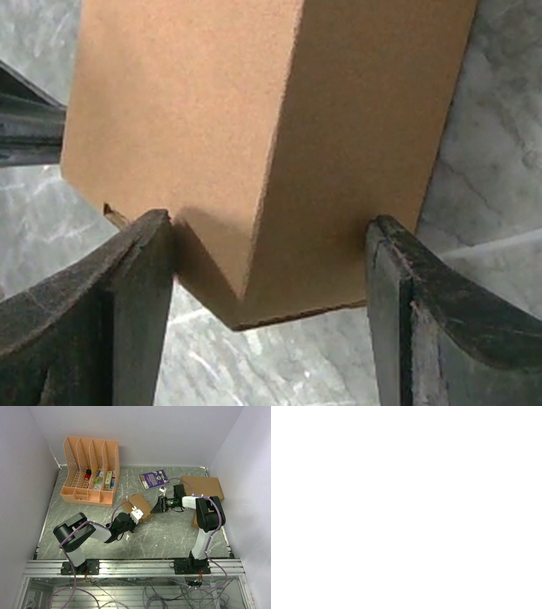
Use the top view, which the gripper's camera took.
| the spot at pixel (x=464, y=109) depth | 151 millimetres |
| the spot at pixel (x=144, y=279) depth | 125 millimetres |
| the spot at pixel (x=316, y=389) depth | 196 millimetres |
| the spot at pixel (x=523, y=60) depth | 139 millimetres |
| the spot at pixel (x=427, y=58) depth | 140 millimetres |
